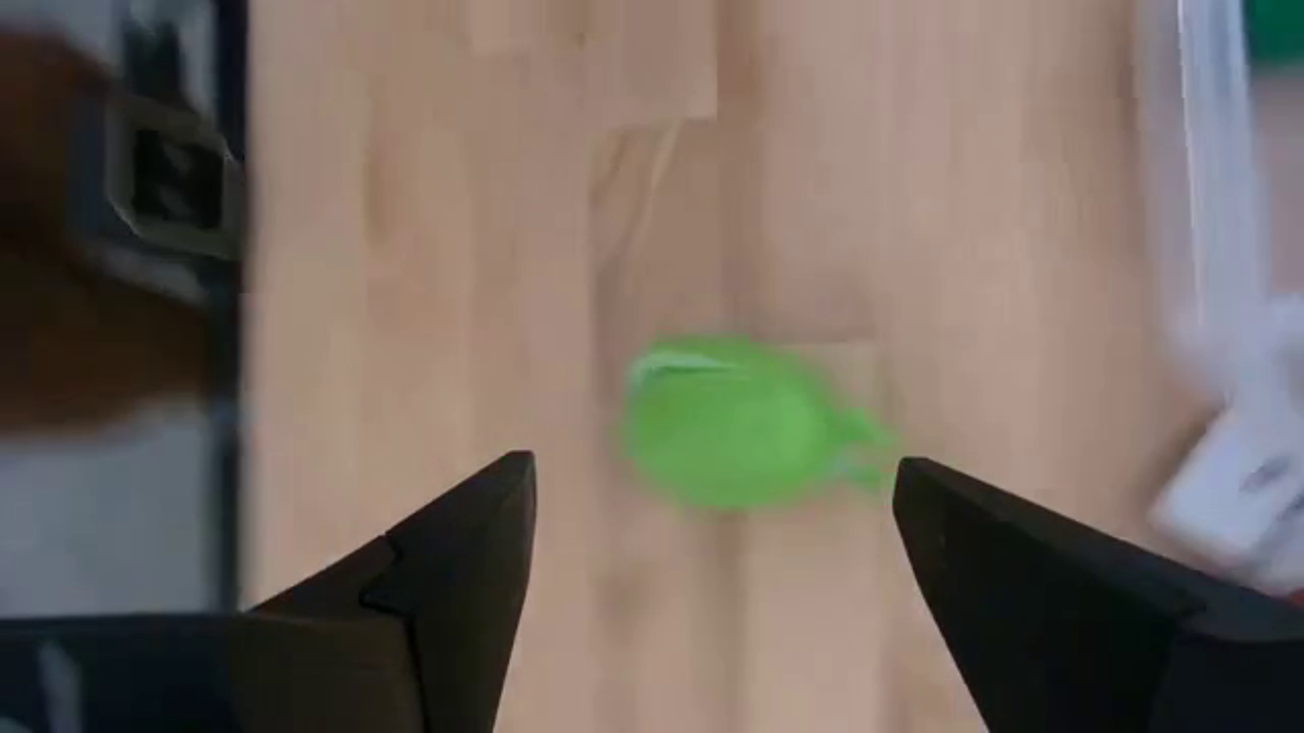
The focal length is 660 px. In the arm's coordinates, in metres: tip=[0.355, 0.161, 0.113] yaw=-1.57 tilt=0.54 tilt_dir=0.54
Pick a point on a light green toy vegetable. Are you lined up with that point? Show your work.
Light green toy vegetable: pixel (744, 436)
Spot straight below the gripper: (764, 467)
Offset right in the picture ≈ -0.005 m
Offset up in the picture ≈ 0.008 m
Picture right, in the arm's axes = (cos(yaw), sin(yaw)) = (cos(-1.57), sin(-1.57)) = (0.001, -1.000)
Picture up, in the arm's axes = (-sin(yaw), cos(yaw)) = (1.000, 0.001)
Move = offset right × picture right + offset up × picture up = -0.005 × (0.001, -1.000) + 0.008 × (1.000, 0.001) = (0.008, 0.005) m
Goal = tip + move = (0.355, 0.161) + (0.008, 0.005) = (0.363, 0.166) m
Length of the move = √(0.008² + 0.005²) = 0.009 m
Lined up (within 0.02 m)? 0.009 < 0.02, so yes
